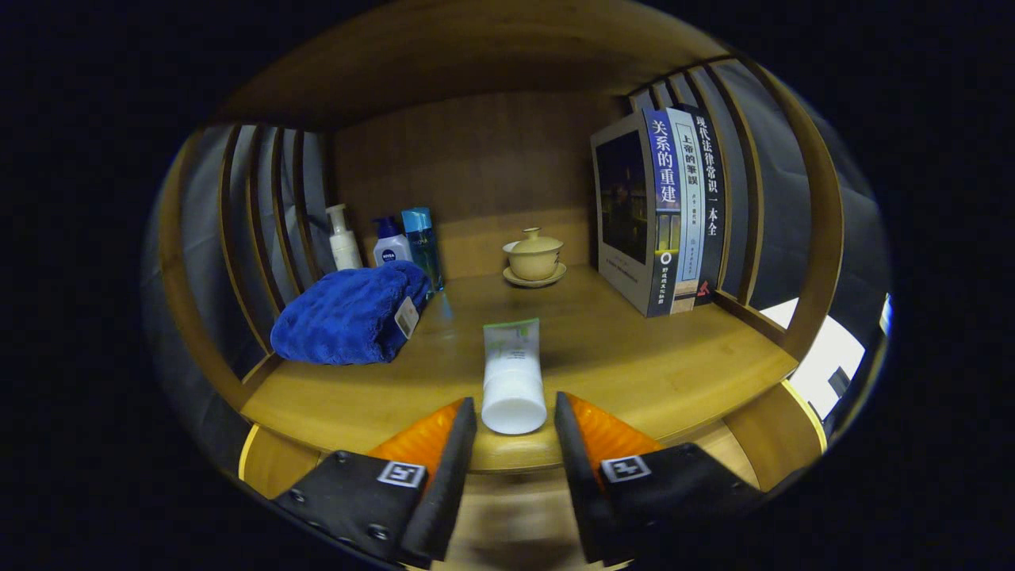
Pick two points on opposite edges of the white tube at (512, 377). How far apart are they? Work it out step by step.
Physical span ≈ 3.8 cm
Edges: (483, 380), (542, 375)
Span in the image = sqrt((542 - 483)^2 + (380 - 375)^2) = 59 px
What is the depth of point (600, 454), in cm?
8.4
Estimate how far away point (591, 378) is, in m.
0.203
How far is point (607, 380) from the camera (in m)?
0.198
